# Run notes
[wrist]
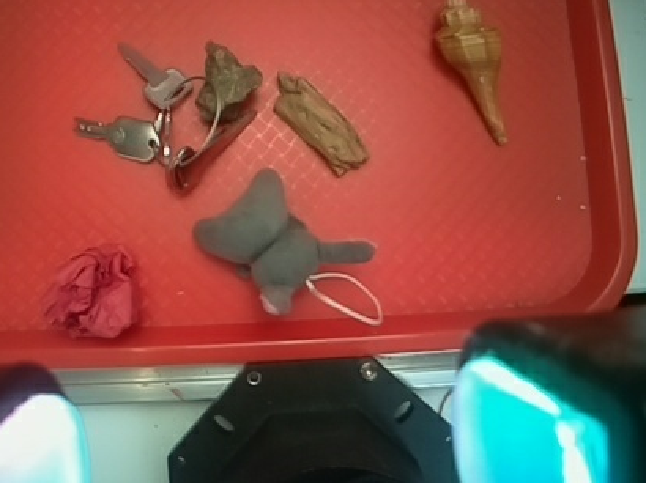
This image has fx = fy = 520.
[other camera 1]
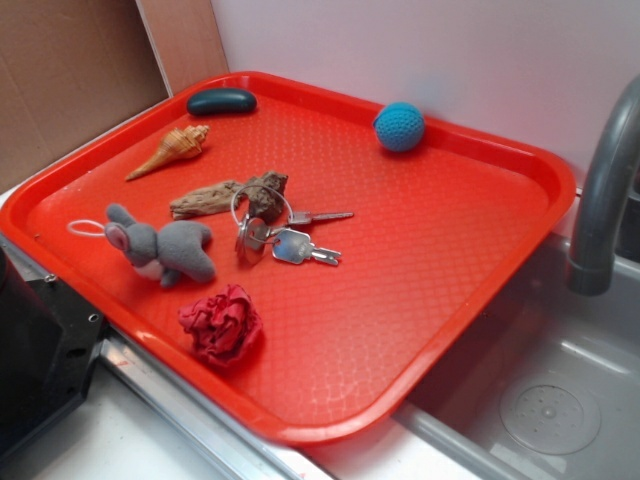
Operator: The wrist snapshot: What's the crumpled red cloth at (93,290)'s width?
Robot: Something like 43 millimetres.
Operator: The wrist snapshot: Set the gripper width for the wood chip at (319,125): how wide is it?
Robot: I'd put it at 25 millimetres.
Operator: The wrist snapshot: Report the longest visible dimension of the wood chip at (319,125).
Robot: Approximately 64 millimetres.
